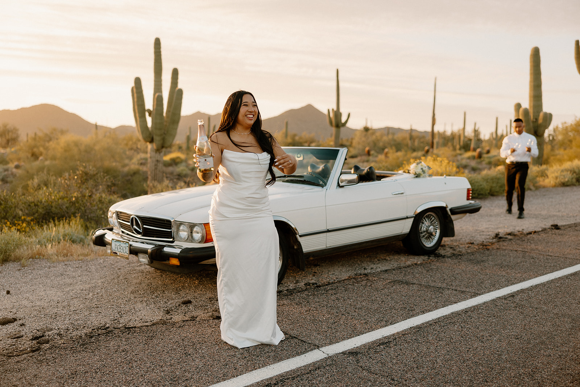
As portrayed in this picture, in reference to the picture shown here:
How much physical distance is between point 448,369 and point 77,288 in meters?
3.96

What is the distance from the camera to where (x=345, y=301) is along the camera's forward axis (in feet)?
15.3

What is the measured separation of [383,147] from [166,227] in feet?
162

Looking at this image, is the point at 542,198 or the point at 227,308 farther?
the point at 542,198

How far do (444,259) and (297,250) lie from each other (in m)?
2.48

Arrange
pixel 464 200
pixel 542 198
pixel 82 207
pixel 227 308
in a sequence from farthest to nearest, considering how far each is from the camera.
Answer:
pixel 542 198
pixel 82 207
pixel 464 200
pixel 227 308

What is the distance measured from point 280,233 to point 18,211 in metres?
6.40

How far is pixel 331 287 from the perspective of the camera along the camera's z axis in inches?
204

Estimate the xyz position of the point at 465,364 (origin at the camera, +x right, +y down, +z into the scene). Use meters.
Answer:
(1.24, 1.21, 3.28)

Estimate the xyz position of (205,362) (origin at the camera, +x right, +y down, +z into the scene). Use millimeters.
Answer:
(-609, 1214, 3340)

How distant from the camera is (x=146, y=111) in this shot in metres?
16.8

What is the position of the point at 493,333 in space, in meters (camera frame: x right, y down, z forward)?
(1.68, 1.15, 3.83)

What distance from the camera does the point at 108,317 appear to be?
14.0 ft

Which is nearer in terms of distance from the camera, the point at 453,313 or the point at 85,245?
the point at 453,313

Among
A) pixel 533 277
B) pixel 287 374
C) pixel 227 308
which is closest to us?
pixel 287 374

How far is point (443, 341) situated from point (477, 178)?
1204 centimetres

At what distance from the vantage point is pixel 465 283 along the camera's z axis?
208 inches

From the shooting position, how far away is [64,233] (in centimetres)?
772

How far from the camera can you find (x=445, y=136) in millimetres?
60938

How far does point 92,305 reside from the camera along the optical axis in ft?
15.0

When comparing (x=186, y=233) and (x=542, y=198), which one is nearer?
(x=186, y=233)

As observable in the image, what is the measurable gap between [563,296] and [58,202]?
8796 mm

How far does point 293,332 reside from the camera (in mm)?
3896
